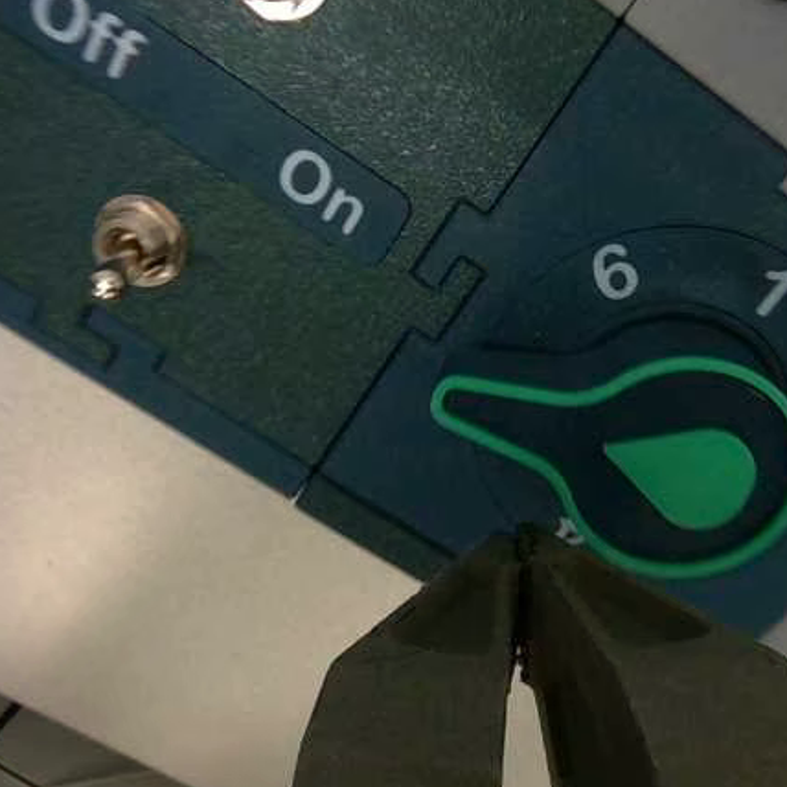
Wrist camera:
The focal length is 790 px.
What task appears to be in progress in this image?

The gripper appears to be positioned to operate a control on the panel.

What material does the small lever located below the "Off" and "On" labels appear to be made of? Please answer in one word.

Metal

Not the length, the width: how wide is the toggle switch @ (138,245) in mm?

16

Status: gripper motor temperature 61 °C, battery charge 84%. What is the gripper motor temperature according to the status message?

The gripper motor temperature is 61 °C.

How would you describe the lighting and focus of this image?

The image is dimly lit and slightly soft in focus.

